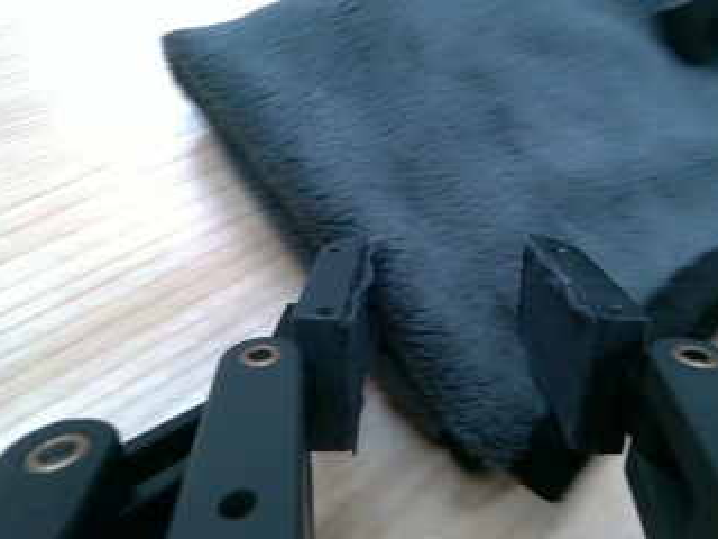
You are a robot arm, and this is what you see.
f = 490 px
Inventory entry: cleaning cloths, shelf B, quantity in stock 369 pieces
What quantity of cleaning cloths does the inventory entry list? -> 369 pieces
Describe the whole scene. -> A dark, bluish-grey piece of fabric lies on a pale wooden surface. Two black gripper jaws reach in from the bottom of the view, on either side of a corner of the fabric. The light is bright towards the upper left.
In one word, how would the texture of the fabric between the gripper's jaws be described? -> Fuzzy
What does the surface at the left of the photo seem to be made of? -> It seems to be made of light-coloured wood.
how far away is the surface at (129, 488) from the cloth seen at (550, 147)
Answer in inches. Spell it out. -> five inches
